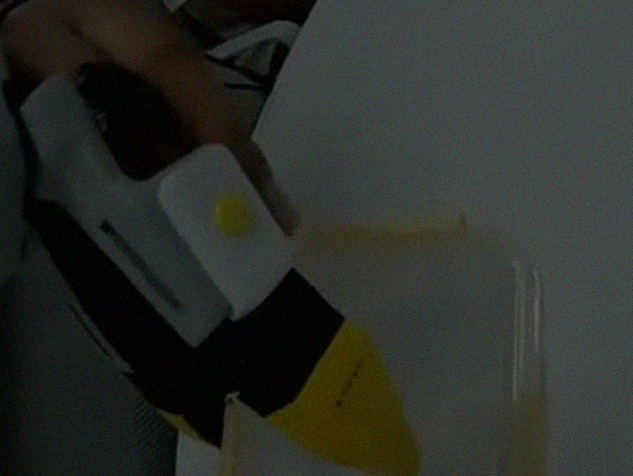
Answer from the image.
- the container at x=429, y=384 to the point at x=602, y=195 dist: 0.137 m
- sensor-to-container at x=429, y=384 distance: 0.187 m
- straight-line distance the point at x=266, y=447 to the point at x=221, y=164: 0.196 m
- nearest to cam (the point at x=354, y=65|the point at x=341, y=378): the point at x=341, y=378
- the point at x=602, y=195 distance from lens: 0.181 m
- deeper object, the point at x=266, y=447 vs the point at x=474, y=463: the point at x=266, y=447
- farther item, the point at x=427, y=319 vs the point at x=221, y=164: the point at x=427, y=319
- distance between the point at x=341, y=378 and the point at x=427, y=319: 0.128 m
